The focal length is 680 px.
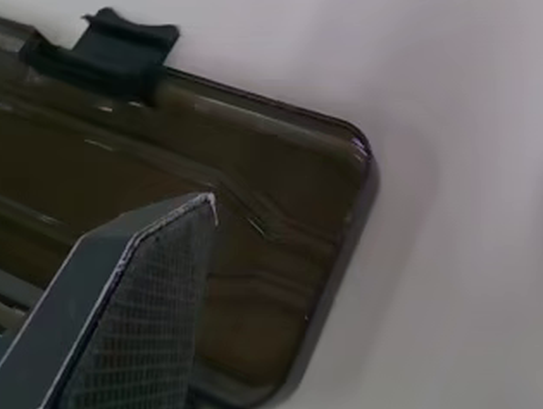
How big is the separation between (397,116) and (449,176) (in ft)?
0.078

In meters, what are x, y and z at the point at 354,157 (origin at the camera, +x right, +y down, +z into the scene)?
(0.023, -0.013, 0.189)

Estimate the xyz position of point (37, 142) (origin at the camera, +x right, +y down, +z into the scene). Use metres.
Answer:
(-0.074, -0.020, 0.225)

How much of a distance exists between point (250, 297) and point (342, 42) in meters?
0.081

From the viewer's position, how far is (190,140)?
206mm

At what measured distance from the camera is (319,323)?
0.183 meters

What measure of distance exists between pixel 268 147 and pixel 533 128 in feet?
0.245

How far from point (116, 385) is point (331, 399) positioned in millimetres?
117

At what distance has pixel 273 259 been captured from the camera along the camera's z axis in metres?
0.188

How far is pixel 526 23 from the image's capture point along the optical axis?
0.190 m

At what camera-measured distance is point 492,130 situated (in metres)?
0.182

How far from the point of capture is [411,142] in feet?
0.616

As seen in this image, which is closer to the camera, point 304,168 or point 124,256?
point 124,256

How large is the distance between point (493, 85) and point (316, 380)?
0.095 metres

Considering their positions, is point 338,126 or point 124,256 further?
point 338,126

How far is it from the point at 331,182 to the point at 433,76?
0.142ft

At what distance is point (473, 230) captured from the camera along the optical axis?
0.577ft

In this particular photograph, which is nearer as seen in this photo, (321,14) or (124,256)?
(124,256)

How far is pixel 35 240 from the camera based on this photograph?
0.706 feet

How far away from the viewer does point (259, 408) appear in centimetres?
18.3

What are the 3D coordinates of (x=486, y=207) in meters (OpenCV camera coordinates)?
(0.057, 0.001, 0.176)
